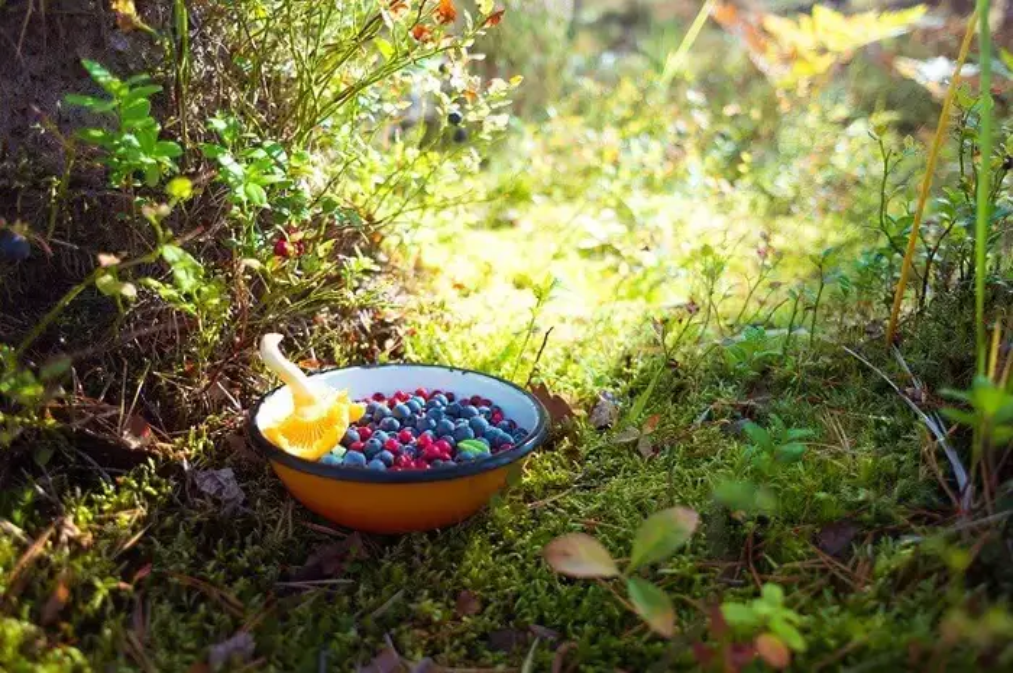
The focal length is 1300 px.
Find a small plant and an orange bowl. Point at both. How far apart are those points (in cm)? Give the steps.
Small plant: at (640, 556), depth ≈ 63.9 cm
Orange bowl: at (401, 487), depth ≈ 69.0 cm
Offset across the image ≈ 12.5 cm
Depth offset = 69.0 - 63.9 = 5.1 cm
Straight-line distance = √(offset across the image² + depth offset²) = √(12.5² + 5.1²) = 13.5 cm
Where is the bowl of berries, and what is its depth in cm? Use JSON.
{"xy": [404, 443], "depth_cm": 77.5}
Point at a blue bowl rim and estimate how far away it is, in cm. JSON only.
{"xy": [403, 475], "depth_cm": 68.5}
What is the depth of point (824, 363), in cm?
87.6
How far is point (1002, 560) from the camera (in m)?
0.621
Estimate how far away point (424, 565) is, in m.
0.707
